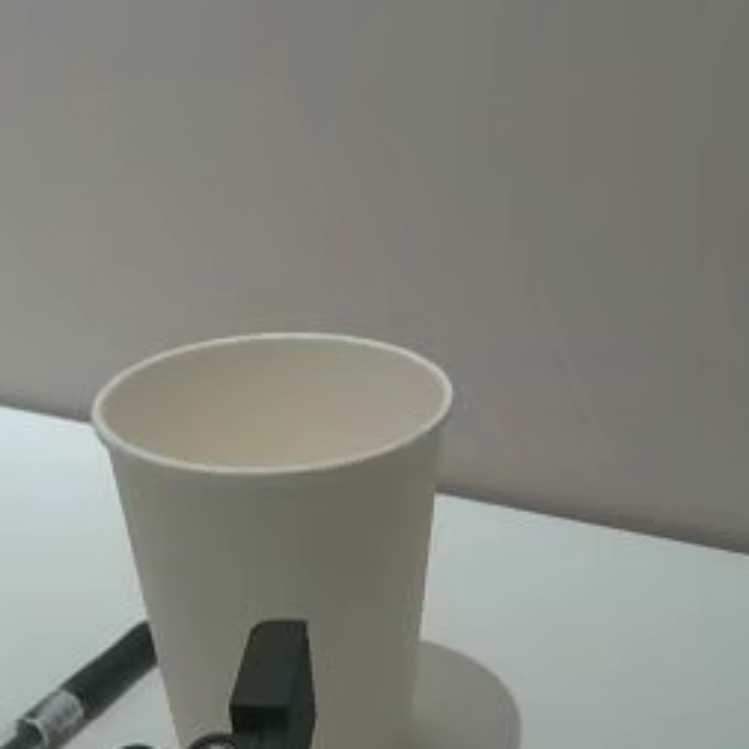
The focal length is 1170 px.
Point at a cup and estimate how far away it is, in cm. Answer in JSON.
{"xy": [248, 438], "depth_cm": 33.0}
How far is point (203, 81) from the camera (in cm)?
45.7
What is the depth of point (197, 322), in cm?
50.3
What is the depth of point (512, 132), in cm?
41.9
